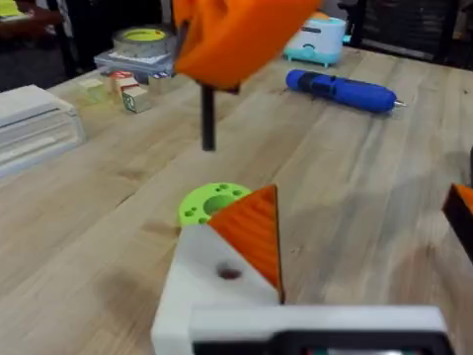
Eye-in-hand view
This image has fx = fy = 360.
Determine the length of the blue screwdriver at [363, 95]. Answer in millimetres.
It measures roughly 226 millimetres.
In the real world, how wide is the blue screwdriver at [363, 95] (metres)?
0.043 metres
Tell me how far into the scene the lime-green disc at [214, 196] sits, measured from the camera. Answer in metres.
Estimated at 0.403 metres.
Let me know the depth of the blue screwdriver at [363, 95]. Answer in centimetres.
Roughly 62.6 centimetres from the viewpoint.
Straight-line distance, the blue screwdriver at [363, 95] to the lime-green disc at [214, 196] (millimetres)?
approx 354 millimetres
